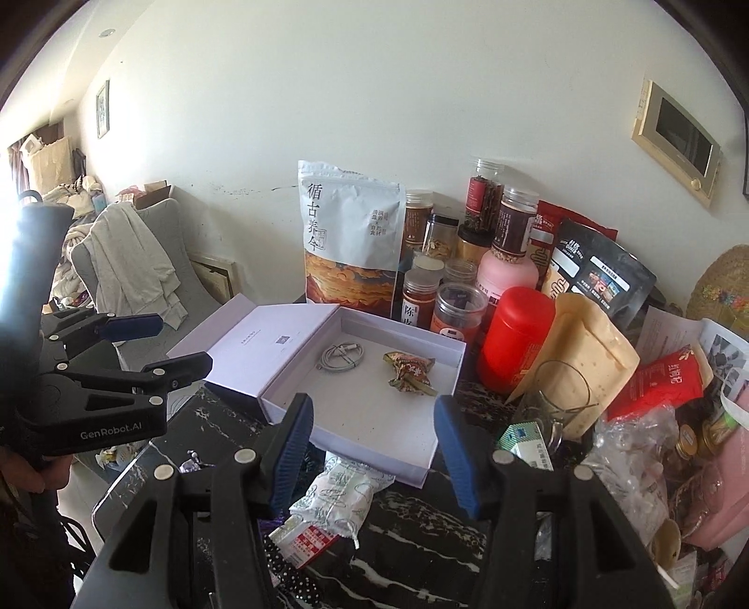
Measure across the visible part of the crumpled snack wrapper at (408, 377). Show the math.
Physical span ≈ 5.5 cm
Edge pixels: (407, 391), (412, 354)
Apparent span = √((412 − 407)² + (391 − 354)²) = 37 px
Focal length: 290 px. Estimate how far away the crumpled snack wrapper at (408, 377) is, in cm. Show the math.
Distance = focal length × physical span / apparent span = 290 × 5.5 / 37 = 43.1 cm
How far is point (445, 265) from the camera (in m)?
0.50
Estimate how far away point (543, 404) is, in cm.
29.6
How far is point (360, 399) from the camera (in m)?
0.42
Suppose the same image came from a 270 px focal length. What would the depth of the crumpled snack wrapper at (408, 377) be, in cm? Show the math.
Distance = focal length × physical span / apparent span = 270 × 5.5 / 37 = 40.1 cm
